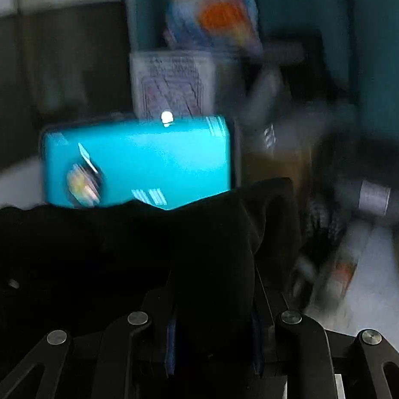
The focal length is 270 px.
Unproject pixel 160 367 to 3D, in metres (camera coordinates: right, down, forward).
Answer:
(-0.012, 0.049, 0.066)

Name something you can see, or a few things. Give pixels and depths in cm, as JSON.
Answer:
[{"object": "pants", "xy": [216, 249], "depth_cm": 10.5}]

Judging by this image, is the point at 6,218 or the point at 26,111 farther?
the point at 26,111

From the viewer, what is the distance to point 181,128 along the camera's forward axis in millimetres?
272

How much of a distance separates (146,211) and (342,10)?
381 millimetres

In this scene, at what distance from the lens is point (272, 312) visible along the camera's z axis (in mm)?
85

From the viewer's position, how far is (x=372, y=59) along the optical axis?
0.238 metres

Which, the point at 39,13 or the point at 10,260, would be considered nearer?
the point at 10,260

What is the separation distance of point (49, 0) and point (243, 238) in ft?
1.550

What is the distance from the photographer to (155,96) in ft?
1.095

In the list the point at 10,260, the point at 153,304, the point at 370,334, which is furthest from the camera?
the point at 10,260

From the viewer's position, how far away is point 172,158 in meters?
0.276

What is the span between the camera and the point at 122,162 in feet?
0.926

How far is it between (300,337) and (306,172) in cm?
23.9

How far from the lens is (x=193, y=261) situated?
0.106m

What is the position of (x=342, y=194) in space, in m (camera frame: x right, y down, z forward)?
(0.147, -0.005, 0.244)

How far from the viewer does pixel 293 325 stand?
7.4 centimetres

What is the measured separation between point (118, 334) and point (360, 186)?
258 millimetres
